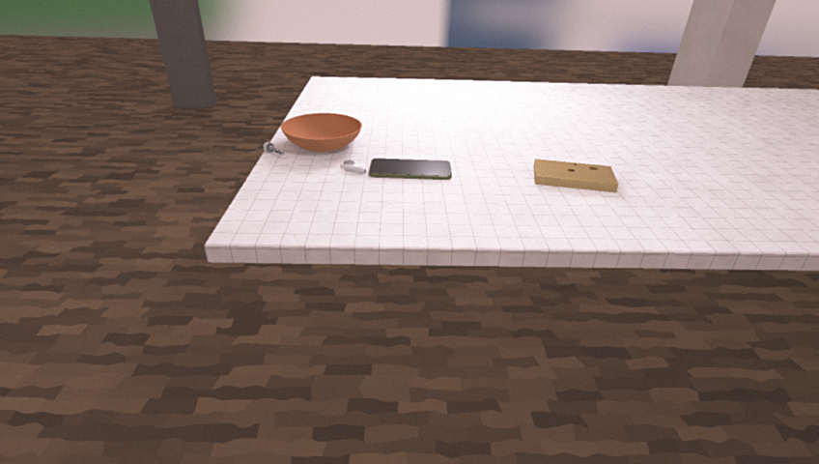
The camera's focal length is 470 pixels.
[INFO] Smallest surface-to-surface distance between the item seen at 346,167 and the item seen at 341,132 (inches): 2.0 in
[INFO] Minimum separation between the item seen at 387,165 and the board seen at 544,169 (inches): 5.5 in
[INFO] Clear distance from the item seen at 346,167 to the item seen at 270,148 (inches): 4.5 in
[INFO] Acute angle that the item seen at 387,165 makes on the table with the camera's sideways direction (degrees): 1°
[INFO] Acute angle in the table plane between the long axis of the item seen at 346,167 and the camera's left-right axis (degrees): 22°
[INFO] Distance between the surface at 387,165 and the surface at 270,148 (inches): 8.8 in
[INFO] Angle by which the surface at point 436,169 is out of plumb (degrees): 90°
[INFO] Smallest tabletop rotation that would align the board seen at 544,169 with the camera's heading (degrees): 80°
